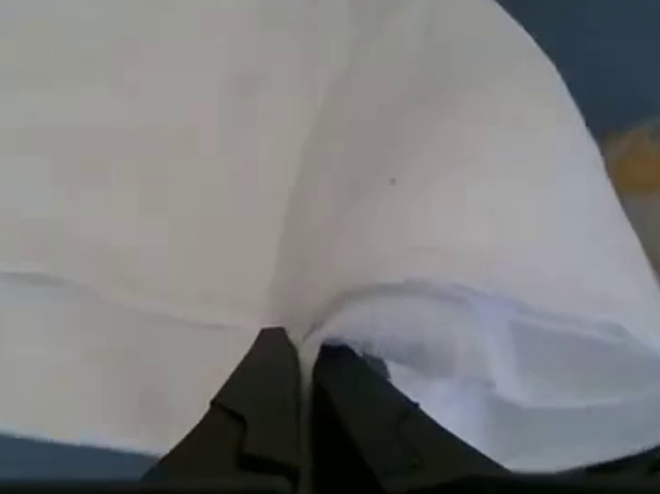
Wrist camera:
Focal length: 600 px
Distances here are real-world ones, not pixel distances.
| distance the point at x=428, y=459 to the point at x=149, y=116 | 0.244 metres. |
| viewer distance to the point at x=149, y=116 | 0.273 metres. |
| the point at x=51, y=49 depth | 0.265 metres. |
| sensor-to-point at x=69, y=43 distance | 0.267 metres. |
